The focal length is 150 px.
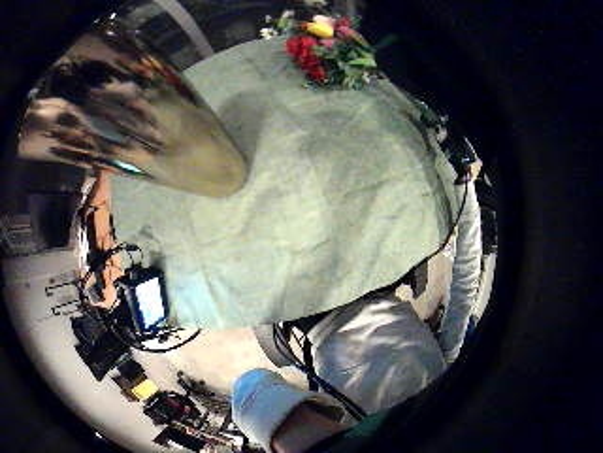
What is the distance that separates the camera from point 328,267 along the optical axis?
22.8cm

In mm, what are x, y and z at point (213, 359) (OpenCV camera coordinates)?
(-486, 1410, 1220)

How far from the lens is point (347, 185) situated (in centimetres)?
20.7

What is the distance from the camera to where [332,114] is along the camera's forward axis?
18.8cm

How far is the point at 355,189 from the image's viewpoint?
0.204 metres

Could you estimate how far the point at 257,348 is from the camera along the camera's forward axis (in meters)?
1.051

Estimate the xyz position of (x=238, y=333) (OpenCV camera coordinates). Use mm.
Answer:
(-168, 860, 1070)

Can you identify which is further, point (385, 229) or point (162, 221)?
point (162, 221)

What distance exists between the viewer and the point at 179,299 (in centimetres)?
29.0

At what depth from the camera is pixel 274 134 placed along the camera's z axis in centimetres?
22.3

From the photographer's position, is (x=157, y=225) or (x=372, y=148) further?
(x=157, y=225)

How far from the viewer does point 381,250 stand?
20.4cm

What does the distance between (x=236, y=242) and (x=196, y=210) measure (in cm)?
9.9

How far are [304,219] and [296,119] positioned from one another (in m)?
0.174

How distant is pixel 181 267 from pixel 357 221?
340 mm

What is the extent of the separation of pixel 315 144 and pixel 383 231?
0.185 metres

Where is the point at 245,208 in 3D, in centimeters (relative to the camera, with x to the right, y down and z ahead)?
(-2.1, -3.8, 24.6)

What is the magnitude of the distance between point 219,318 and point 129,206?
0.366 meters

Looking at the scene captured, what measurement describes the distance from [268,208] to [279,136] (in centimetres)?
12.6

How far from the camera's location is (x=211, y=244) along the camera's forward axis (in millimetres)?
263

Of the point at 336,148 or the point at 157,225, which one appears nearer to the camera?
the point at 336,148
